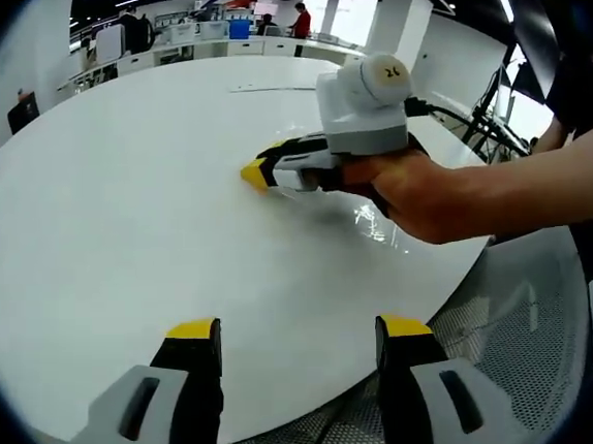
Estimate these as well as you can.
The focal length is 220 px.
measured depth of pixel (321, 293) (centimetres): 18.8
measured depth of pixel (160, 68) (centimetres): 63.0
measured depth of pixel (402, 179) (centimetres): 14.7
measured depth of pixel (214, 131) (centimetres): 32.2
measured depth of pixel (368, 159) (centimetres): 16.1
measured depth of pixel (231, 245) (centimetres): 20.1
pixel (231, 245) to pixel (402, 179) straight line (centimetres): 16.0
